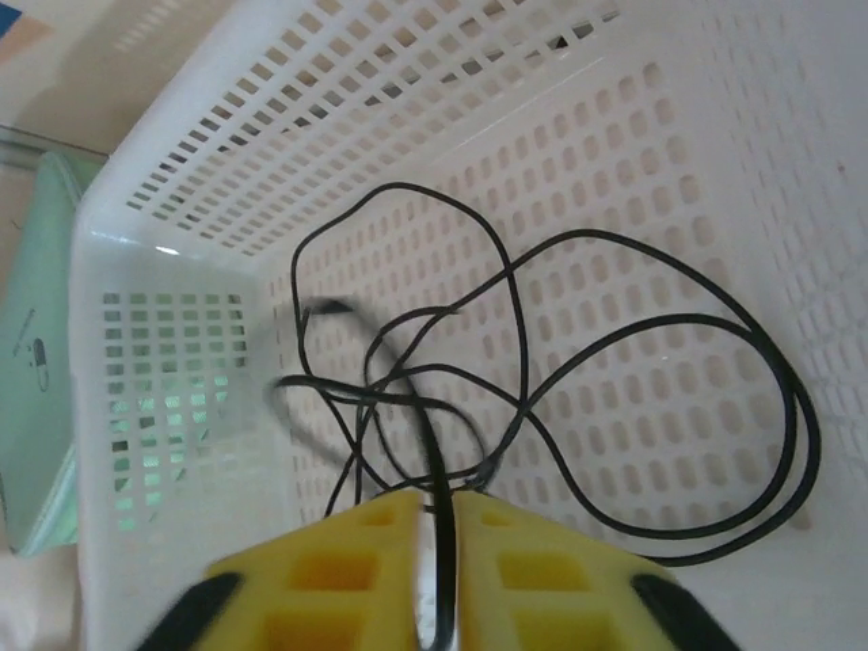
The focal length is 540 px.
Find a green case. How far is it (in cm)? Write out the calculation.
Pixel: (37, 441)
Opposite edges: (30, 554), (56, 153)
Size in the image = √((56 − 30)² + (554 − 153)²) = 402 px
Real size ≈ 28.9 cm
Distance from the camera = focal length × real size ÷ size in the image = 540 × 28.9 ÷ 402 = 38.8 cm
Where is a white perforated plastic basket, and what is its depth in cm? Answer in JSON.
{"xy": [692, 128], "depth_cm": 18.4}
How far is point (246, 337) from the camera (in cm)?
33.7
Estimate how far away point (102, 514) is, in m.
0.270
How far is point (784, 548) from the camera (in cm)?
16.4
